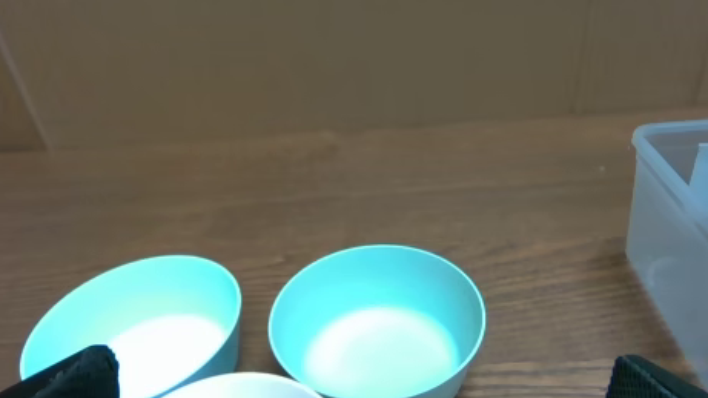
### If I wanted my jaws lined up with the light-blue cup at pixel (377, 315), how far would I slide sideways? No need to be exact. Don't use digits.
six millimetres to the right

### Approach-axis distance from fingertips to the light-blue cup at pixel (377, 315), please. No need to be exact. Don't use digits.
one hundred ninety-two millimetres

